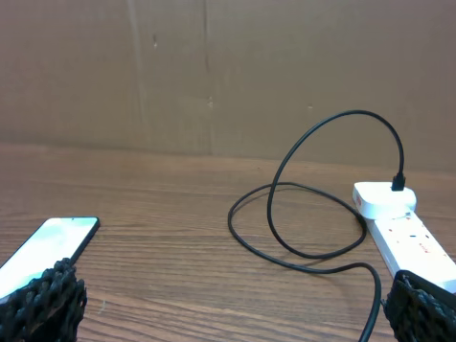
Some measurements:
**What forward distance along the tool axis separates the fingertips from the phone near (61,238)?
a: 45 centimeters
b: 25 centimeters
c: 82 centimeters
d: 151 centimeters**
b

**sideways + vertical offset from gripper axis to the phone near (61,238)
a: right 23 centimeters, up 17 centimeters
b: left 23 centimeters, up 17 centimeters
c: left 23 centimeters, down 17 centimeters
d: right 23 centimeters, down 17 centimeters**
c

